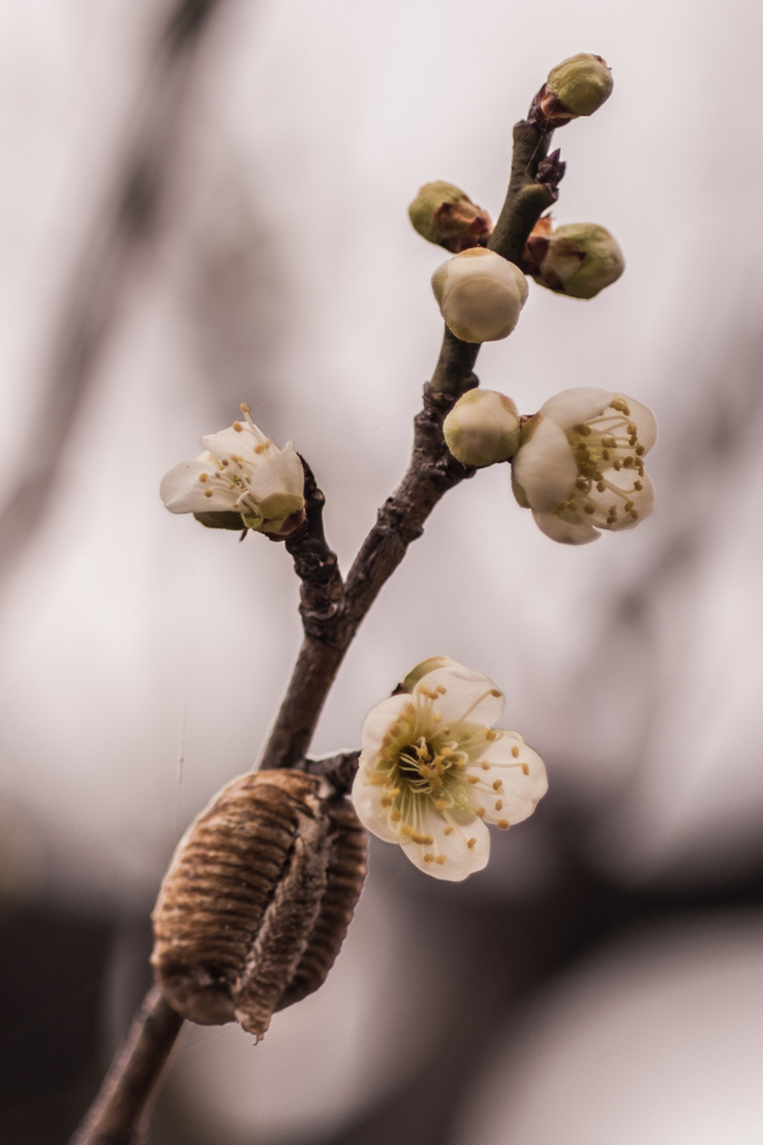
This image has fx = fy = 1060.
Operator: From where this photo was taken, how far away is the ridged brown egg case seen at <256, 899> in m? Answer in JSON.
Robot: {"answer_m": 0.098}
Operator: distance camera the open white flower seen at <444, 770>
(Unit: m) Answer in JSON.
Robot: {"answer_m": 0.109}
Operator: From this photo, how wide is the ridged brown egg case seen at <256, 899> in m? Answer in JSON.
Robot: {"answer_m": 0.017}
Operator: Hey, how wide's the open white flower seen at <444, 770> in m? Answer in JSON.
Robot: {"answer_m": 0.023}
Operator: I'm curious how long the ridged brown egg case seen at <256, 899> is. (Unit: m) Answer in JSON.
Robot: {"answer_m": 0.025}
